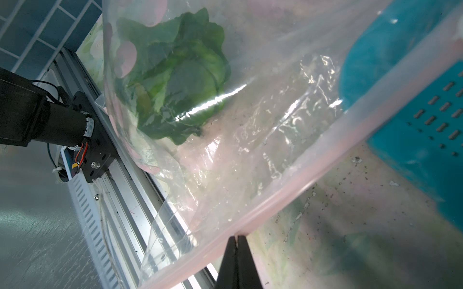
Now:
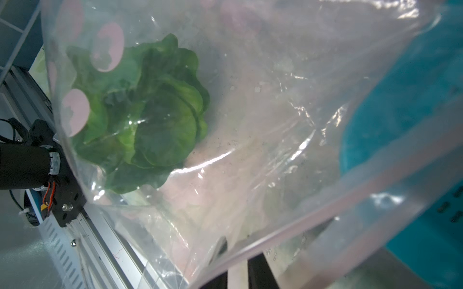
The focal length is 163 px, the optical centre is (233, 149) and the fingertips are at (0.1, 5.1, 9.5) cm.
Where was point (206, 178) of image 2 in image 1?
[219, 146]
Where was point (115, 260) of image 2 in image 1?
[130, 215]
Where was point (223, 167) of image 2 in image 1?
[236, 137]
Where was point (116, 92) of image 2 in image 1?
[158, 45]
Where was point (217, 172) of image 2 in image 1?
[231, 141]
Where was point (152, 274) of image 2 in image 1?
[159, 224]
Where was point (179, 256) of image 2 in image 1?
[187, 212]
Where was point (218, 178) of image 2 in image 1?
[231, 146]
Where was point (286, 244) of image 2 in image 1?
[288, 208]
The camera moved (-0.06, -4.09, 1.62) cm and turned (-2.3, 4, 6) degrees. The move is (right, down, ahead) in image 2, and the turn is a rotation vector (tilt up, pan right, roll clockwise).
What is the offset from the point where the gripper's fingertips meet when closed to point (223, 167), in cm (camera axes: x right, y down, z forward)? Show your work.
Same point in image 1: (236, 137)
Lens distortion: small
Without the rotation = (236, 137) rotated by (2.3, -4, -6) degrees = (223, 131)
Shift in y = 131 − 167 = -36 px
Pixels from centre = 131 − 149 = -18 px
Depth = (focal length × move down − pixels from centre × move ahead) / shift = (163 × (-4.09) − (-18) × 1.62) / (-36) = (-666.67 − (-29.16)) / (-36) = -637.51 / (-36) = 17.7 cm
Right of the camera ≈ -1.1 cm
Down from the camera ≈ 1.8 cm
Offset = (right, down, depth) − fingertips = (-1.1, 1.8, 17.7) − (0.1, 5.1, 9.5) = (-1.2, -3.3, 8.2) cm
Between the fingers? no
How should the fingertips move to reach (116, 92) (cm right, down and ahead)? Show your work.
Same point in image 1: (158, 45)
Lens distortion: small, but non-square pixels can throw off triangulation
Estimated depth ≈ 14.4 cm
Right of the camera ≈ -10.4 cm
Down from the camera ≈ -4.7 cm
Offset = (right, down, depth) − fingertips = (-10.4, -4.7, 14.4) − (0.1, 5.1, 9.5) = (-10.5, -9.8, 4.9) cm
Between the fingers? no
